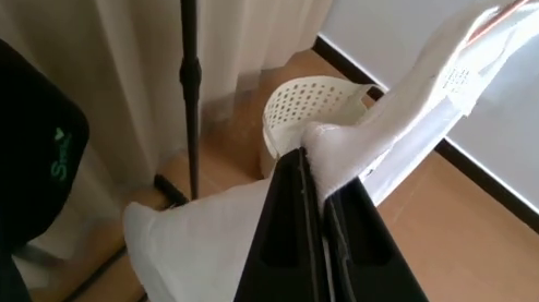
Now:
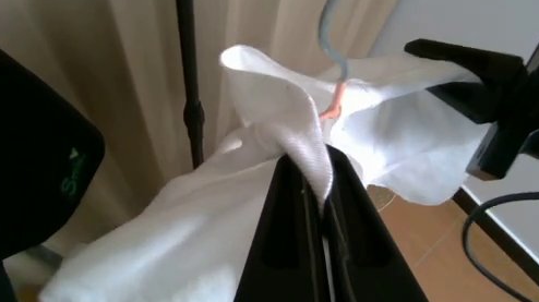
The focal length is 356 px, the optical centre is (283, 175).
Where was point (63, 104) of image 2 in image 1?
[41, 77]
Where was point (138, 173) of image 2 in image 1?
[119, 155]
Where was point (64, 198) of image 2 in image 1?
[57, 184]
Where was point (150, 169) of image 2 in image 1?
[131, 149]
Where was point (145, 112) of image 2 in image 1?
[123, 84]
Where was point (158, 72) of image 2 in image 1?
[133, 38]
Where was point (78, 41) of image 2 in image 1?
[46, 5]
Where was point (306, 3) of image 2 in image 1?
out of view
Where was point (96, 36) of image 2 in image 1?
out of view
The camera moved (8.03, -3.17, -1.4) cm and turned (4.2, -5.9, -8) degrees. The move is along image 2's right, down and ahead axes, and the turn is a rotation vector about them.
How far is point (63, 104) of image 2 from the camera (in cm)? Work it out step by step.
Match in image 1: (41, 77)
Lens distortion: small
Corrected for the turn = (41, 77) rotated by (-4.2, 5.9, 8) degrees = (108, 82)
Parallax in x = 108 - 63 = 45 px
Pixels from centre = 108 - 283 = -175 px
Depth = (focal length * move right - pixels from centre * move ahead) / parallax = (356 * 8.03 - (-175) * (-1.4)) / 45 = (2858.68 - 245) / 45 = 2613.68 / 45 = 58.1 cm
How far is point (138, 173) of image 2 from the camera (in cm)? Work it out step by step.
Match in image 1: (119, 155)
Lens distortion: small
Corrected for the turn = (119, 155) rotated by (-4.2, 5.9, 8) degrees = (164, 162)
Parallax in x = 164 - 138 = 26 px
Pixels from centre = 164 - 283 = -119 px
Depth = (focal length * move right - pixels from centre * move ahead) / parallax = (356 * 8.03 - (-119) * (-1.4)) / 26 = (2858.68 - 166.6) / 26 = 2692.08 / 26 = 103.5 cm
